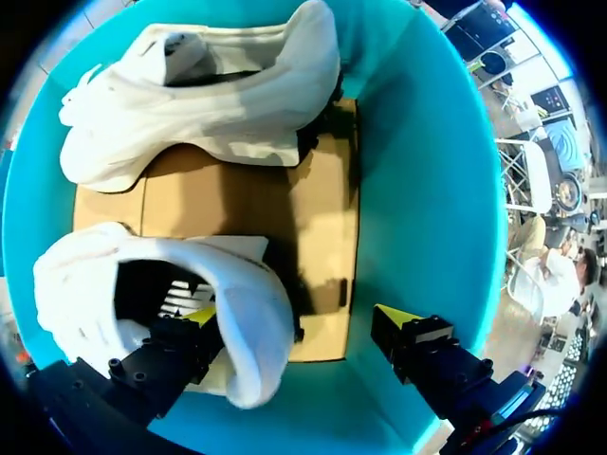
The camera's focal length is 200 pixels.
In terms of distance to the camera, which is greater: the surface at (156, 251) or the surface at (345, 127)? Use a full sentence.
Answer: In this photo, of the surface at (156, 251) and the surface at (345, 127), the more distant one is the surface at (345, 127).
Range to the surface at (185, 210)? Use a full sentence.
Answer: The surface at (185, 210) is at a depth of 6.2 inches.
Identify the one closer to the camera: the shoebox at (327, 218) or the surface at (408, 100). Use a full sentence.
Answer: Between the shoebox at (327, 218) and the surface at (408, 100), the one more in the foreground is the surface at (408, 100).
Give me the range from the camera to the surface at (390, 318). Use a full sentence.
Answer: The distance from the camera to the surface at (390, 318) comes out to 3.2 inches.
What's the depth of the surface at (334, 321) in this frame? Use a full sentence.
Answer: The surface at (334, 321) sits 6.9 inches from the camera.
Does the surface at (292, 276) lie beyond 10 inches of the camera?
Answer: no
